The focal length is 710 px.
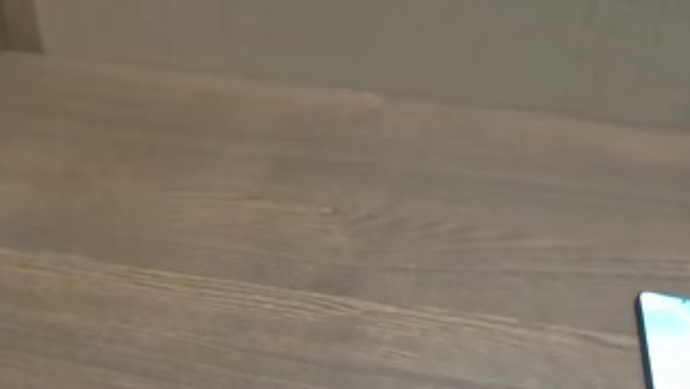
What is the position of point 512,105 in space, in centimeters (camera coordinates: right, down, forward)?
(20.4, -10.8, 89.1)

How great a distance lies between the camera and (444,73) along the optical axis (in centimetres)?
87.7

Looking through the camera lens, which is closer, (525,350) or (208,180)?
(525,350)

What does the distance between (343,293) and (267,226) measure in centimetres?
11.0

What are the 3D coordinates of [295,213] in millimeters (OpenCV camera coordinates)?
(-48, 18, 683)

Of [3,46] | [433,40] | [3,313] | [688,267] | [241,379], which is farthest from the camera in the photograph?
[3,46]

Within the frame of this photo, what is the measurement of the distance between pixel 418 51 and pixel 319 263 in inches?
13.88

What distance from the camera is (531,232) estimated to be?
68.6 centimetres

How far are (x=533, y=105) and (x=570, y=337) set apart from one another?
388 millimetres

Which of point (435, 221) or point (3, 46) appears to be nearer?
point (435, 221)

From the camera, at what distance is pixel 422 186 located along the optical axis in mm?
735

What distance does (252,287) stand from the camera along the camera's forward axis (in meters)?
0.591

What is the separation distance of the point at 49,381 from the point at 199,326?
4.63 inches

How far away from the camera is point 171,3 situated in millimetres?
866

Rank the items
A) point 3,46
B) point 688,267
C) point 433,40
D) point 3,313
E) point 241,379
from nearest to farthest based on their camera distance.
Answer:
point 241,379 → point 3,313 → point 688,267 → point 433,40 → point 3,46

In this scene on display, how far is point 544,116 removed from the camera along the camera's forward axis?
2.890 ft

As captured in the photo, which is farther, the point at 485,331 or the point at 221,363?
the point at 485,331

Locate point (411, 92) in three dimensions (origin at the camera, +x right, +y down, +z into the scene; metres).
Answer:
(0.081, -0.125, 0.895)

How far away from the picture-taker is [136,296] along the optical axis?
22.53 inches

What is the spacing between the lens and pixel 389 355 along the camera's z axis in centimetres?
54.4

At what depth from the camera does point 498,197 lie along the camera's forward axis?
0.731 m

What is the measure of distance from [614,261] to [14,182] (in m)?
0.580

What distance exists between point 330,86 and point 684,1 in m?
0.409
